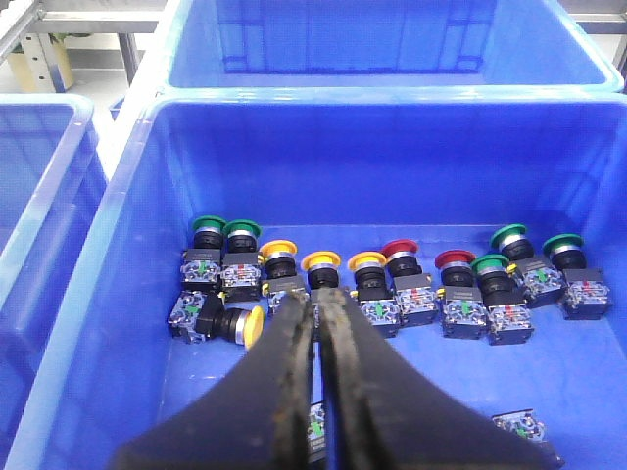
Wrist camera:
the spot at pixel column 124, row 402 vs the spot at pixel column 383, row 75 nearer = The spot at pixel column 124, row 402
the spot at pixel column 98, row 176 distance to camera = 402 millimetres
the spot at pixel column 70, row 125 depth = 382 millimetres
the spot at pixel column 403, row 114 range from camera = 417 millimetres
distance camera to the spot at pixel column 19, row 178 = 452 millimetres
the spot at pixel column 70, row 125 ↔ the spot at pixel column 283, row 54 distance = 373 millimetres
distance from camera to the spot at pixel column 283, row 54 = 686 millimetres
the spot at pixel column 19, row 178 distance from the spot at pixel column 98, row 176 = 107 millimetres
